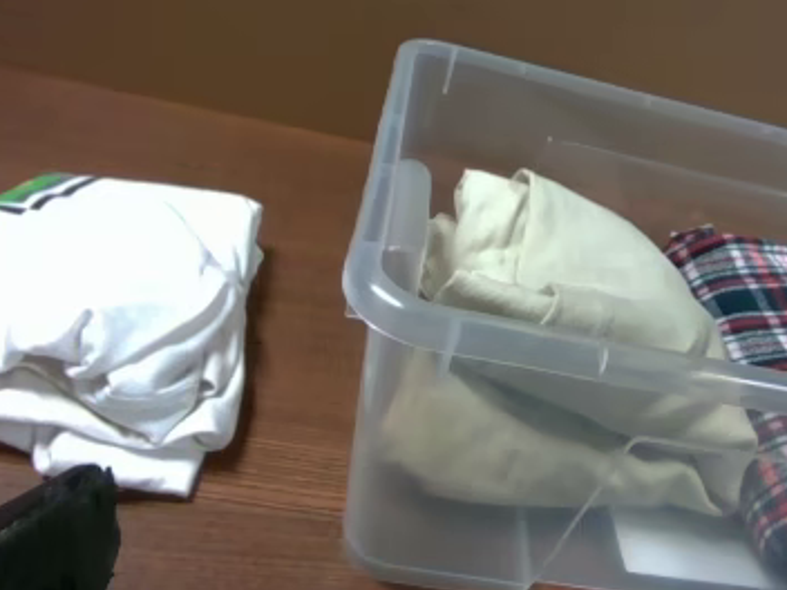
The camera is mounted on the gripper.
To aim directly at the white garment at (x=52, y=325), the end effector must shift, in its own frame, down.
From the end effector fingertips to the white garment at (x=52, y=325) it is 0.244 m.
